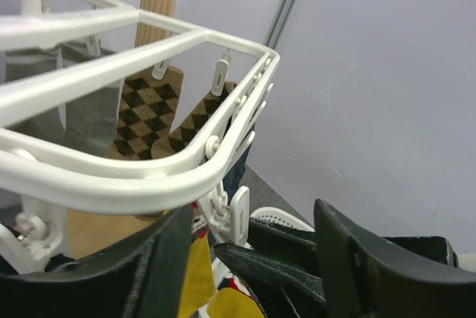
Distance from the claw tips to the peg at <237, 212> is estimated at 0.9 centimetres.
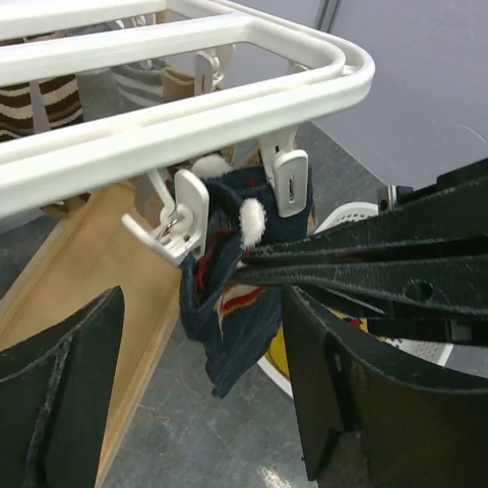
Distance from the claw tips to the sock at <242, 315> is estimated at 8.3 centimetres.
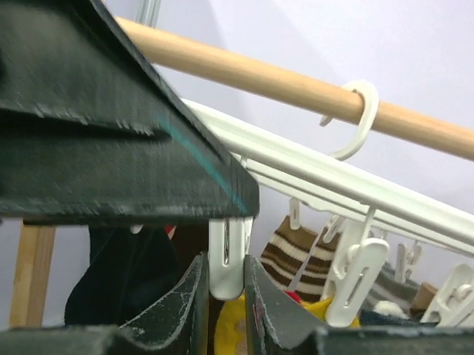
Distance from the claw tips to the white peg at <226, 240> is estimated at 1.3 centimetres.
